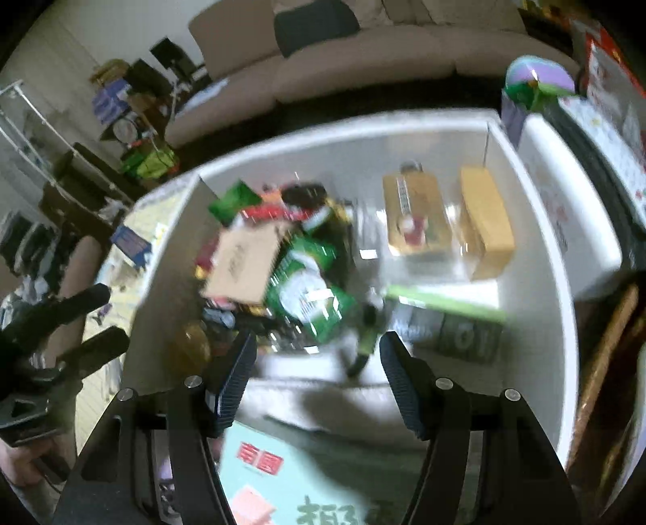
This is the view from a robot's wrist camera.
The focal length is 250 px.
Q: Find any packets. Give the pixel, then the depth in millimetres.
A: 307,290, 156 mm
Q: What's the distance to the spot at 196,458 from the camera position?
A: About 42 mm
